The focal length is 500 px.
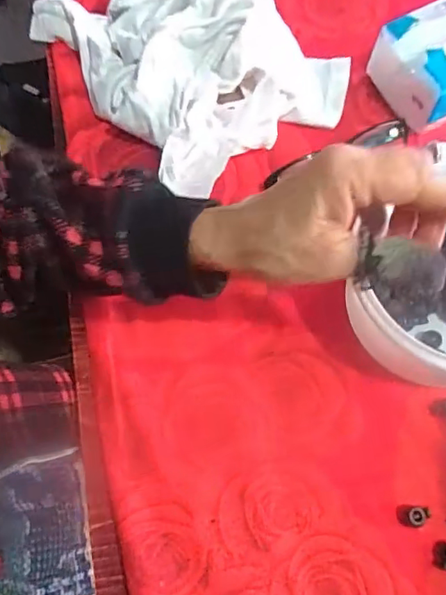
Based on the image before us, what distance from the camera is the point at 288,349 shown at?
398 millimetres

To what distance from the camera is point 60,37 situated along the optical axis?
53.1cm

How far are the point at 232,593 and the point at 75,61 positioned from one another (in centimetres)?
49.5

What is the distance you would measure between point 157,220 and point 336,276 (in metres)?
0.105

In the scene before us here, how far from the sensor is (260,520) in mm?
334

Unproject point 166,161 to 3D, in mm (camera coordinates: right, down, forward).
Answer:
(-47, -110, 452)

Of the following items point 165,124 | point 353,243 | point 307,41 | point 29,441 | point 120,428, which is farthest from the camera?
point 307,41

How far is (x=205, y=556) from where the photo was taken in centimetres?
32.2

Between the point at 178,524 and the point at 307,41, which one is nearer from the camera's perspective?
the point at 178,524

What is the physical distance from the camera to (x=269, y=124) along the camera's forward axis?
46.3cm

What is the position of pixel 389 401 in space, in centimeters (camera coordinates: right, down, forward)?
(13.0, 8.3, 37.9)

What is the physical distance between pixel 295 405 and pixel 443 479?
0.400 ft

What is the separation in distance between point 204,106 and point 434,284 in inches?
10.19

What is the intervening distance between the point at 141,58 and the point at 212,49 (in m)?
0.063

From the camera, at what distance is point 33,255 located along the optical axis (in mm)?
317

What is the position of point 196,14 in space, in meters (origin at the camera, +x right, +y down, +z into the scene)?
(-0.023, -0.244, 0.495)

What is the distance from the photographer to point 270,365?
1.288 feet

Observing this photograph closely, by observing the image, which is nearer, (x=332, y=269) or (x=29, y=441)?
(x=332, y=269)

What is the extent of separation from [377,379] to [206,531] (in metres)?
0.176

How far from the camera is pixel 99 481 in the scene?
352 millimetres

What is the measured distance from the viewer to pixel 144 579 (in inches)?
12.33

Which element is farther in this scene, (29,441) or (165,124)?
(165,124)

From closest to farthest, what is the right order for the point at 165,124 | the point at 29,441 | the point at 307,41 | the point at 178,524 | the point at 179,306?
the point at 29,441 → the point at 178,524 → the point at 179,306 → the point at 165,124 → the point at 307,41
